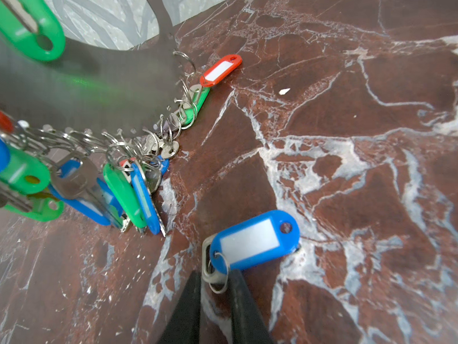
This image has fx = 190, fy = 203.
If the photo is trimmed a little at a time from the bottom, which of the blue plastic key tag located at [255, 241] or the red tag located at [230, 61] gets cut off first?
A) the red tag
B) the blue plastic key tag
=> B
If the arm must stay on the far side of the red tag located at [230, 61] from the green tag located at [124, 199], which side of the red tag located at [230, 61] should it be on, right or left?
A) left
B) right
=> B
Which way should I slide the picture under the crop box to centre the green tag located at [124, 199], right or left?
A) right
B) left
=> A
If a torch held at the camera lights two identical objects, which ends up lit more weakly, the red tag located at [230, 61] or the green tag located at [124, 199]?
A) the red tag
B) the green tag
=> A
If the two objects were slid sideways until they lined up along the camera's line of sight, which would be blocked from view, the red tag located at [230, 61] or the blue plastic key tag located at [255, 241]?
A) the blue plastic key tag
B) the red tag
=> B
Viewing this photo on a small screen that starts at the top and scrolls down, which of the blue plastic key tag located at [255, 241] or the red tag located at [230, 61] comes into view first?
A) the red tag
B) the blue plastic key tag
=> A
